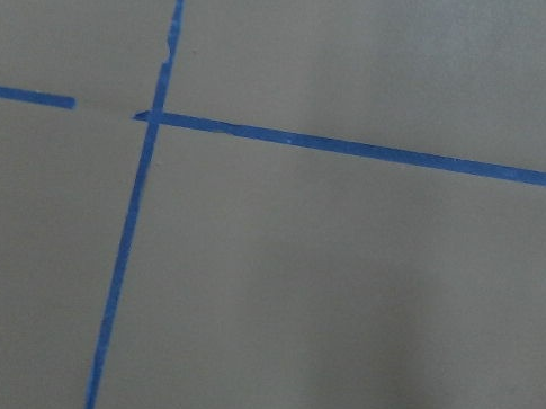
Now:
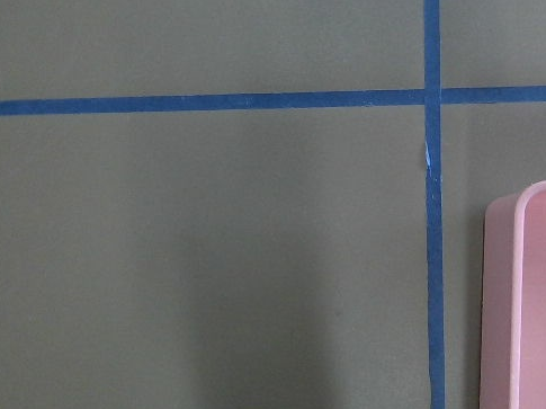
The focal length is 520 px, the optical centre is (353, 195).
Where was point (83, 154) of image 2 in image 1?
[359, 191]
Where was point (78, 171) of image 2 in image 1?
[351, 204]
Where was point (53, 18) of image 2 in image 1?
[357, 73]
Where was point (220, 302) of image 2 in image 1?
[453, 345]
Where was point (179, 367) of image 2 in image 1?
[405, 396]
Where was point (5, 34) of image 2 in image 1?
[314, 79]
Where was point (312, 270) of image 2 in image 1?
[544, 336]
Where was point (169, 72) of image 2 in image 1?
[448, 136]
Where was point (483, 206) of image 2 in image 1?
out of view
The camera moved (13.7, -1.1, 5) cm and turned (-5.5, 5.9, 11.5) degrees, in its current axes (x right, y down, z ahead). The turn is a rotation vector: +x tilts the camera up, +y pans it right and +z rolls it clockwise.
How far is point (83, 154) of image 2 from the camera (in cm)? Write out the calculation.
Same point in image 1: (359, 191)
Lens distortion: small
Corrected for the turn = (359, 191) rotated by (5.5, -5.9, -11.5) degrees = (300, 145)
Shift in x = 300 - 83 = 217 px
Pixels from centre = 300 - 353 = -53 px
Depth = (focal length × move right - pixels from centre × move ahead) / shift = (520 × 13.7 - (-53) × 5) / 217 = (7124 - (-265)) / 217 = 7389 / 217 = 34.1 cm
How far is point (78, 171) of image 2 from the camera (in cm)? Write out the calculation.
Same point in image 1: (351, 204)
Lens distortion: small
Corrected for the turn = (351, 204) rotated by (5.5, -5.9, -11.5) degrees = (294, 160)
Shift in x = 294 - 78 = 216 px
Pixels from centre = 294 - 353 = -59 px
Depth = (focal length × move right - pixels from centre × move ahead) / shift = (520 × 13.7 - (-59) × 5) / 216 = (7124 - (-295)) / 216 = 7419 / 216 = 34.3 cm
